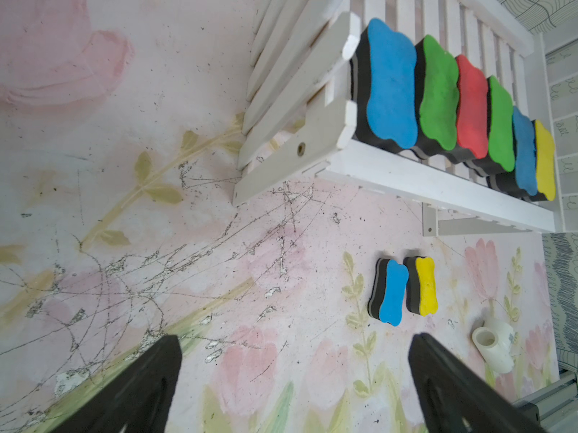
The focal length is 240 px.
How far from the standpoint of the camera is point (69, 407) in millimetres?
179

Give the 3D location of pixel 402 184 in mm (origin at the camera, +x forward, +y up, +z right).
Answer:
(142, 18, 68)

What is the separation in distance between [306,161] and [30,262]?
0.680 ft

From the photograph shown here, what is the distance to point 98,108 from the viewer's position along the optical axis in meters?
0.20

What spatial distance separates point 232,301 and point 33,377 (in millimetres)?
137

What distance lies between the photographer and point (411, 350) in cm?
9.7

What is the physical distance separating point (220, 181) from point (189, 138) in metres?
0.05

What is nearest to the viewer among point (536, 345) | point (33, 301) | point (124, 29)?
point (33, 301)

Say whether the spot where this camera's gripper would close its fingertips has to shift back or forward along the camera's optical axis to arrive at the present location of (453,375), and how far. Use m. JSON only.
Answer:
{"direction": "back", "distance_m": 0.025}

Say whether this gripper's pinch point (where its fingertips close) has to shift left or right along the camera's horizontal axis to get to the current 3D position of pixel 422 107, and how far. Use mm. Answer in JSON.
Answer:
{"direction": "right", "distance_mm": 77}

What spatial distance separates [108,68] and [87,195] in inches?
4.06

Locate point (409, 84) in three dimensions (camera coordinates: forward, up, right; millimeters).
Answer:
(142, 74, 72)

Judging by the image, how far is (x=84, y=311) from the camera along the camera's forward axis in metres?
0.19

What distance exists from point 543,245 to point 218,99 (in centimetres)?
80.5

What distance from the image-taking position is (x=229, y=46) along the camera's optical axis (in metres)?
0.26

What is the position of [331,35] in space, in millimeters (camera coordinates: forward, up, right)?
(108, 77, 19)

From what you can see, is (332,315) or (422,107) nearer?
(422,107)

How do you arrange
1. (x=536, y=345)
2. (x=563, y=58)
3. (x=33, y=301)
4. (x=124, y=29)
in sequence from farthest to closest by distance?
(x=536, y=345)
(x=563, y=58)
(x=124, y=29)
(x=33, y=301)

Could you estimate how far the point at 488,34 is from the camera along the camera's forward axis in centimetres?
23.9

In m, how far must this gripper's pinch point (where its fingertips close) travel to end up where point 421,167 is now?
0.12

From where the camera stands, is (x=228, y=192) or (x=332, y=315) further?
(x=332, y=315)

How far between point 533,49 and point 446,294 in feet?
1.02

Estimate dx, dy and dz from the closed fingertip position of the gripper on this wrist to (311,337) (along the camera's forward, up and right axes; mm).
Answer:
(168, -74, 22)

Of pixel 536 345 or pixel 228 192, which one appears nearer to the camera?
pixel 228 192

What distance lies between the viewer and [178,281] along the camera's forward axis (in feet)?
0.71

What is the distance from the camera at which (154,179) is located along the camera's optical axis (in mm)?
215

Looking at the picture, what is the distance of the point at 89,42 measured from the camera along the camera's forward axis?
20.4 centimetres
